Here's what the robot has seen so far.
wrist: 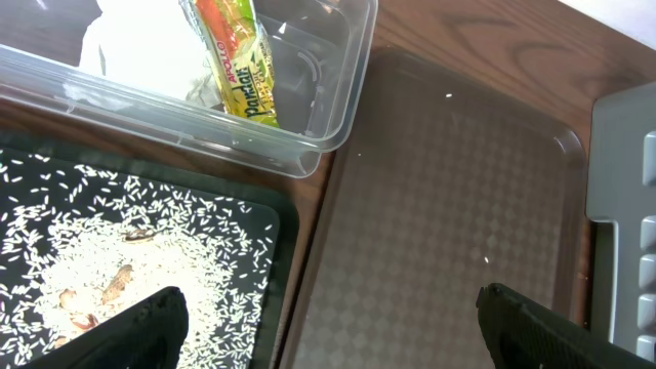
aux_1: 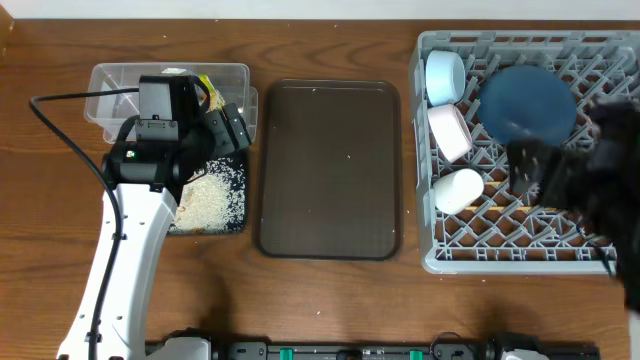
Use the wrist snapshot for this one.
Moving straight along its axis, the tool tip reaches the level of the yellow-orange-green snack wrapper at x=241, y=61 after 21.9 cm.
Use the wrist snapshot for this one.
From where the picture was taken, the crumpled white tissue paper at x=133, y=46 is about 26.8 cm away.
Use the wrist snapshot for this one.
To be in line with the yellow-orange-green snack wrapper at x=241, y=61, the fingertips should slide 7.3 cm to the left.
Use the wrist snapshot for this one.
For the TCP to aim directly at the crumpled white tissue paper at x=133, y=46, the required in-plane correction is 16.0 cm to the left and 5.5 cm up.
